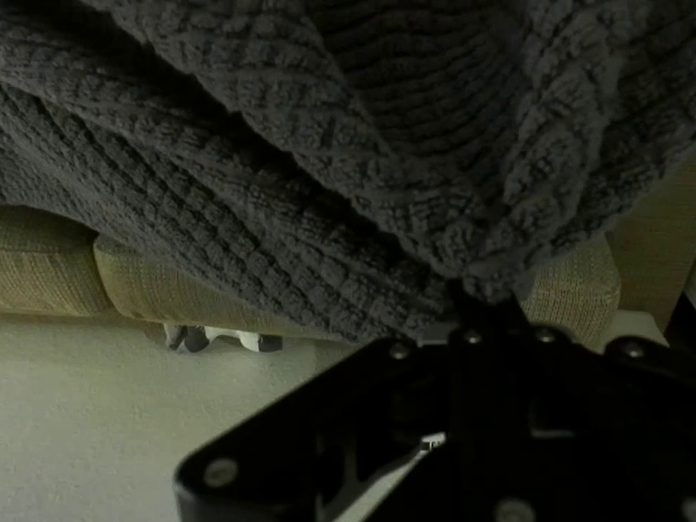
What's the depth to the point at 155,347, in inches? It's roughly 29.8 inches from the lens.
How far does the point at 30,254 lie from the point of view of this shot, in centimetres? 58.5 centimetres.
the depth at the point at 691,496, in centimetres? Depth: 6.9 centimetres.
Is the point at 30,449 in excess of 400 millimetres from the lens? Yes
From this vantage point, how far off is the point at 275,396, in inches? Approximately 27.2 inches.
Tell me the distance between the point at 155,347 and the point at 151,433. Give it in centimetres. Roughly 13.1 centimetres.
